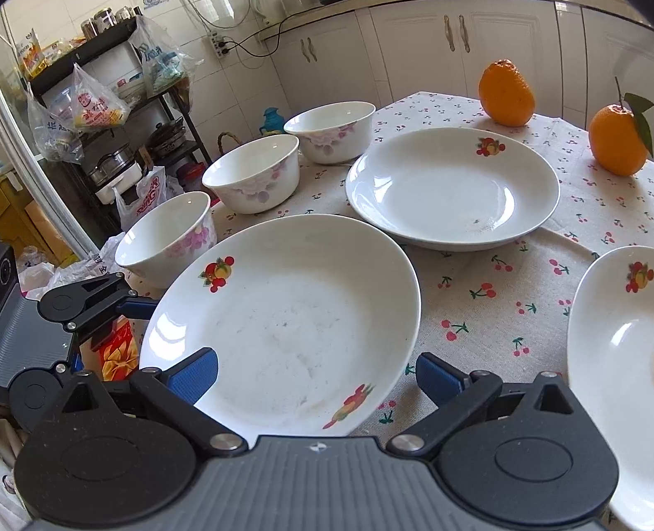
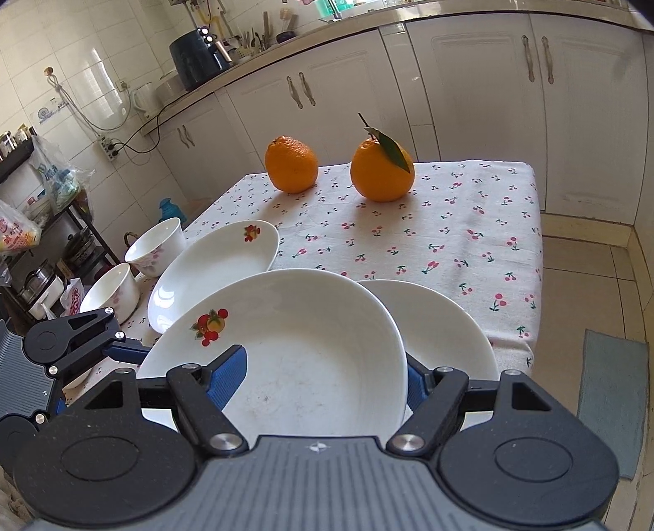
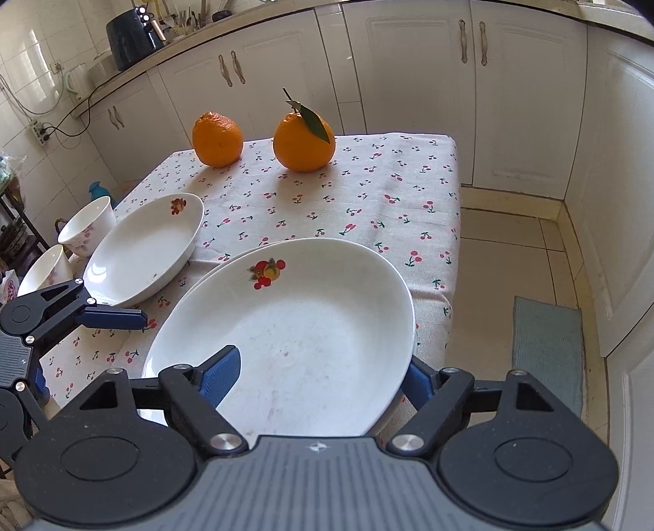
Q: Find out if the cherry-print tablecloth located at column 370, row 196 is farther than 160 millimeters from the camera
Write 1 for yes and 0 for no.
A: 1
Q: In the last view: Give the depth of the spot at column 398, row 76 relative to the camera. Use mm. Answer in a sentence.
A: Relative to the camera, the spot at column 398, row 76 sits at a depth of 826 millimeters.
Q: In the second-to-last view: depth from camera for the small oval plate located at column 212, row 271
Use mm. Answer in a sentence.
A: The depth of the small oval plate located at column 212, row 271 is 389 millimeters.
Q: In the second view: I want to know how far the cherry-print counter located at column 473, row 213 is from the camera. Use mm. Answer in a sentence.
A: The cherry-print counter located at column 473, row 213 lies at roughly 307 millimeters from the camera.
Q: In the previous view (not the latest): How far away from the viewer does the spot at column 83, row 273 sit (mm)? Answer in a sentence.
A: Looking through the camera, the spot at column 83, row 273 is about 1210 millimeters away.
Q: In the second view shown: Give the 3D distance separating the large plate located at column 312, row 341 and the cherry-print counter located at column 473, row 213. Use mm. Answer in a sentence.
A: The distance of the large plate located at column 312, row 341 from the cherry-print counter located at column 473, row 213 is about 242 millimeters.
